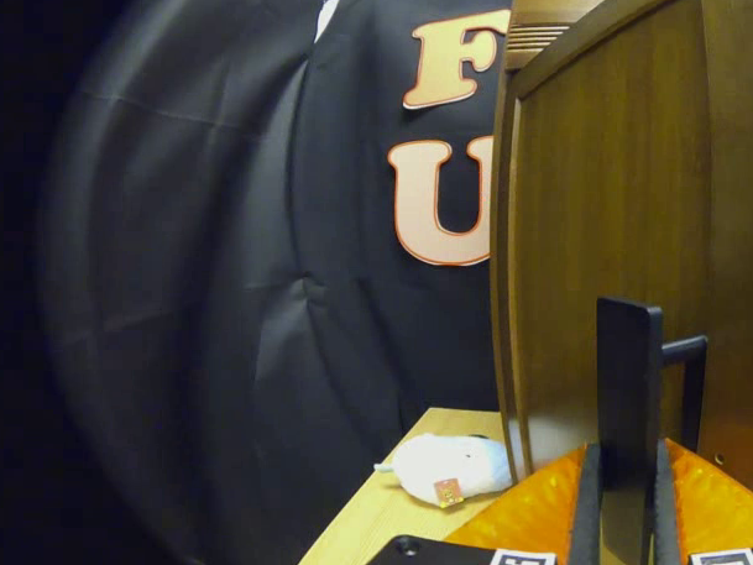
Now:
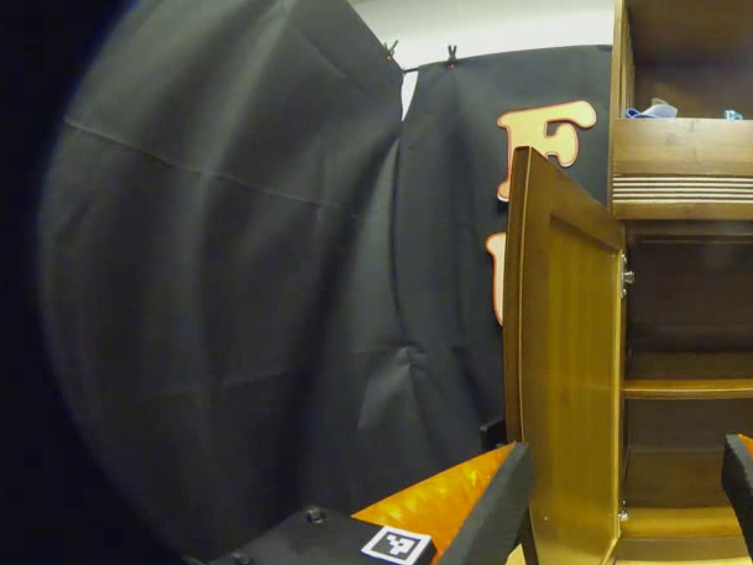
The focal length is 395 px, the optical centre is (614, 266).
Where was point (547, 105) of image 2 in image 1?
[467, 15]
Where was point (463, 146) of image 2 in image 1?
[374, 62]
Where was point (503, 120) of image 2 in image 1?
[419, 31]
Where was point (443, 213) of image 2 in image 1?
[347, 131]
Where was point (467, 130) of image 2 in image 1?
[381, 46]
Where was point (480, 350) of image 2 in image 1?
[383, 280]
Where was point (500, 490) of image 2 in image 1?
on the gripper
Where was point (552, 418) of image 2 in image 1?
moved
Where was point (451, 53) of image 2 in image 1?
out of view
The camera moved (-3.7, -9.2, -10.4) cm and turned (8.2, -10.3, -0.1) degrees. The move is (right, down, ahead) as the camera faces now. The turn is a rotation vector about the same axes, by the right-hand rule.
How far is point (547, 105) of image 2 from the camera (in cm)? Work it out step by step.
In image 1: (467, 15)
Lens distortion: too large to triangulate
Estimated depth: about 104.0 cm
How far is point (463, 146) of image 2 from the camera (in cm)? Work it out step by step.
In image 1: (374, 62)
Lens distortion: too large to triangulate
Estimated depth: about 105.8 cm
